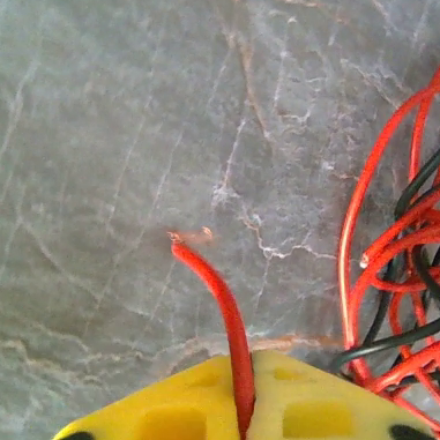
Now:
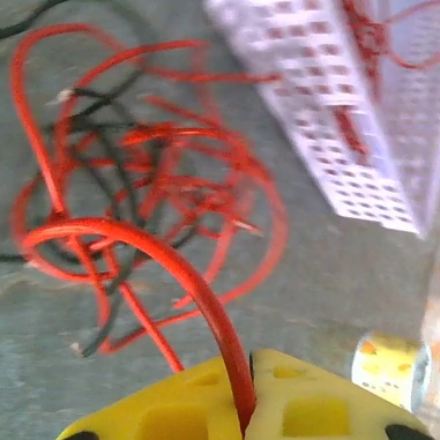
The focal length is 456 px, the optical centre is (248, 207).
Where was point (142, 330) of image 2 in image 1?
hidden
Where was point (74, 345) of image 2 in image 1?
hidden
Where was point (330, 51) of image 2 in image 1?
out of view
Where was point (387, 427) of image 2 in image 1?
on the gripper
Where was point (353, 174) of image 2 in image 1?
out of view
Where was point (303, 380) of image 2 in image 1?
on the gripper
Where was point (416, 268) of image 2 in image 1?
out of view
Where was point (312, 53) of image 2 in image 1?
out of view
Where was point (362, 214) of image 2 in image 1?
out of view
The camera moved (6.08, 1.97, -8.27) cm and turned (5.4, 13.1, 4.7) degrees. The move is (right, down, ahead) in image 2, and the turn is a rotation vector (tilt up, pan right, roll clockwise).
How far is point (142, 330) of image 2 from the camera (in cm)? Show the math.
Same point in image 1: hidden, so can't triangulate
Depth ≈ 24.7 cm
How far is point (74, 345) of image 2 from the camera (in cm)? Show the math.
Same point in image 1: hidden, so can't triangulate
Depth ≈ 21.6 cm
